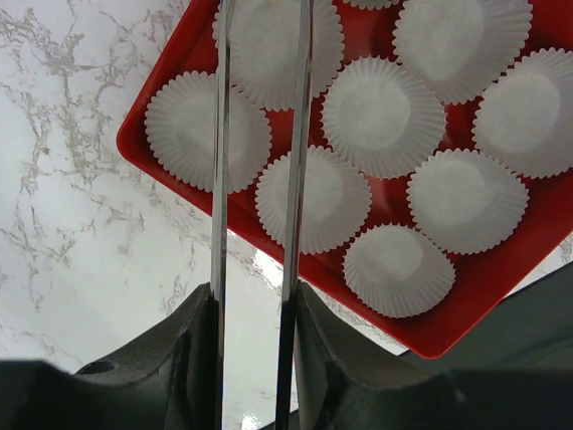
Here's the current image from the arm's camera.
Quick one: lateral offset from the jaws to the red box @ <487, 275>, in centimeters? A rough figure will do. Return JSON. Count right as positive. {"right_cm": 16}
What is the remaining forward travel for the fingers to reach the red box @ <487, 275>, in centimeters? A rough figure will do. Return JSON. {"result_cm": 7}
